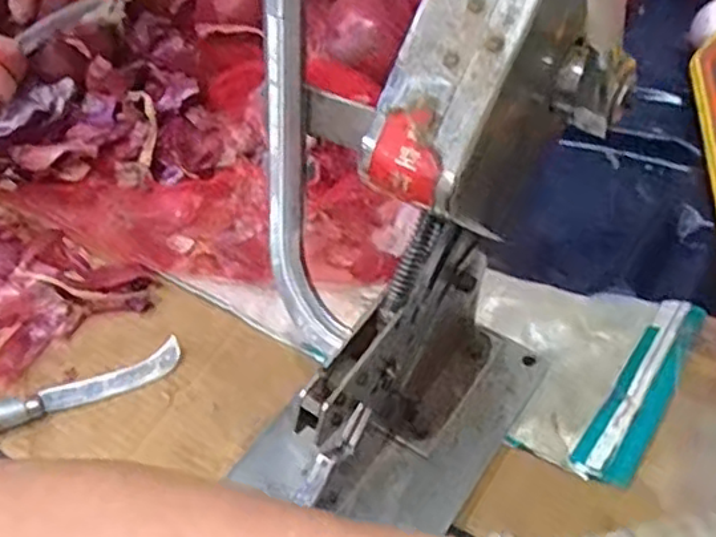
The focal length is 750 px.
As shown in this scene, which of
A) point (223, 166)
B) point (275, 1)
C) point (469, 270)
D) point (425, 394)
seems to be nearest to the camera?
point (275, 1)

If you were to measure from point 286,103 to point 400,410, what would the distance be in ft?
0.749

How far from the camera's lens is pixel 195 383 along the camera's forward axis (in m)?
0.582

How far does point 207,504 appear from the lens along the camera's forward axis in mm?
262

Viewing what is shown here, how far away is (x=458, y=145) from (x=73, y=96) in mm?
467

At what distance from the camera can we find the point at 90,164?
66.3cm

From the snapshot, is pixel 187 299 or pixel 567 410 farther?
pixel 187 299

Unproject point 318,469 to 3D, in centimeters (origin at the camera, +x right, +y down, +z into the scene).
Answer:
(-2.4, 12.0, 44.7)

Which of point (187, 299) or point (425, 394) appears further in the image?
point (187, 299)

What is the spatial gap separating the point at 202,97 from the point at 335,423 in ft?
1.391

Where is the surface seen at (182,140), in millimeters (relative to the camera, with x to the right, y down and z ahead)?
(-165, -121, 701)

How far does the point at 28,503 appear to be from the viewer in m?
0.245

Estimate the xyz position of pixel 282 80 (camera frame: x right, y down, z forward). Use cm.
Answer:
(-3.8, -9.5, 37.7)

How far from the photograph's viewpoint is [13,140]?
0.656 metres

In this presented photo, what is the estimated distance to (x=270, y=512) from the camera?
264 mm

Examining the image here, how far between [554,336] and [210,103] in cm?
38.5

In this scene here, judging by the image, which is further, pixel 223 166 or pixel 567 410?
pixel 223 166

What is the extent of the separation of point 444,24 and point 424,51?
15mm

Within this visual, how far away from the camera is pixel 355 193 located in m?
0.636

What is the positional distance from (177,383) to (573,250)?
349 millimetres

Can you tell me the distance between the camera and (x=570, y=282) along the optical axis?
63.4 centimetres

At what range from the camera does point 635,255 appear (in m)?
0.639

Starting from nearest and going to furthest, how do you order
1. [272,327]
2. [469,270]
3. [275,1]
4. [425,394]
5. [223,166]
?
[275,1] → [469,270] → [425,394] → [272,327] → [223,166]
